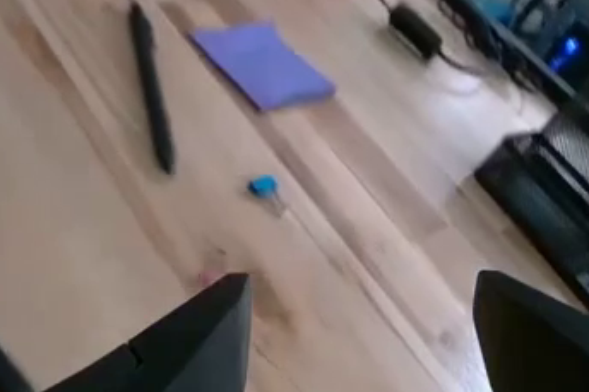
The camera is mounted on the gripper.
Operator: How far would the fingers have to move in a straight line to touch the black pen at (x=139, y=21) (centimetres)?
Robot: Approximately 28.3 centimetres
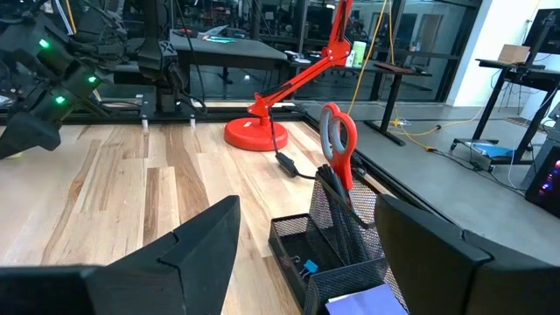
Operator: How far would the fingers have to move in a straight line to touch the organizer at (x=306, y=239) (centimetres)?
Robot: Approximately 28.5 centimetres
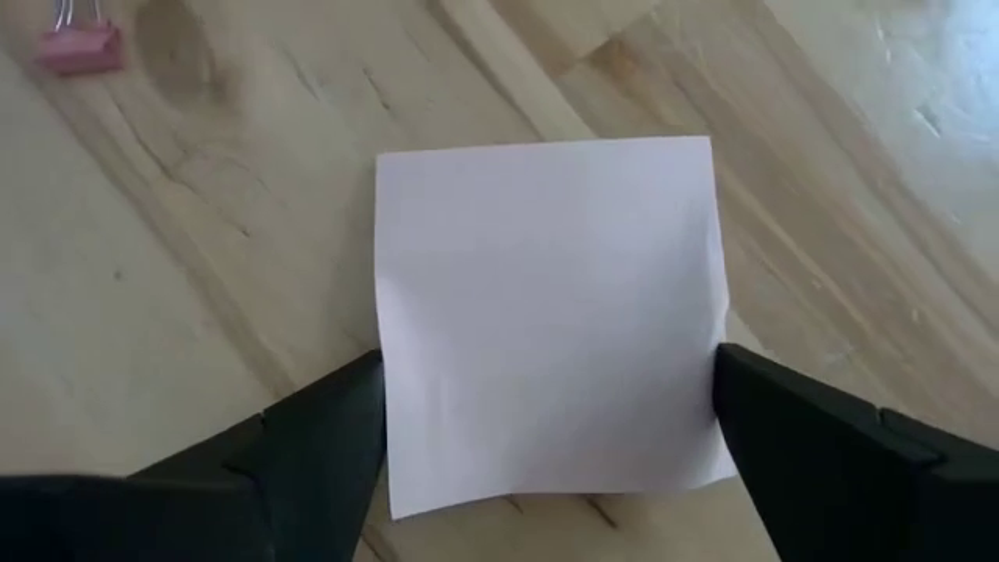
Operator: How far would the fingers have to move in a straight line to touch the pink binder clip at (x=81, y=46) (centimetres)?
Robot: Approximately 12.8 centimetres
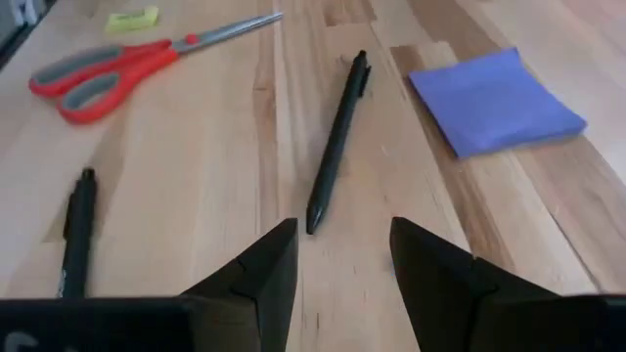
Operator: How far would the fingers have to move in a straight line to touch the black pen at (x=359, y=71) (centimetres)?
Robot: Approximately 13.9 centimetres
